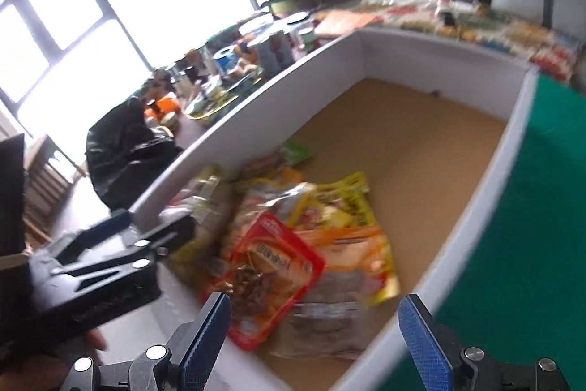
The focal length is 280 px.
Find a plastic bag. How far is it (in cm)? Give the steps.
Location: (274, 268)
Edges: (230, 257), (288, 309)
Size in the image = √((288 − 230)² + (309 − 257)²) = 78 px
Actual size ≈ 7.3 cm
Depth = focal length × actual size / size in the image = 280 × 7.3 / 78 = 26.2 cm
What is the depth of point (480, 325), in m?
0.201
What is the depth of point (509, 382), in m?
0.058
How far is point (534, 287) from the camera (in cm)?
19.7
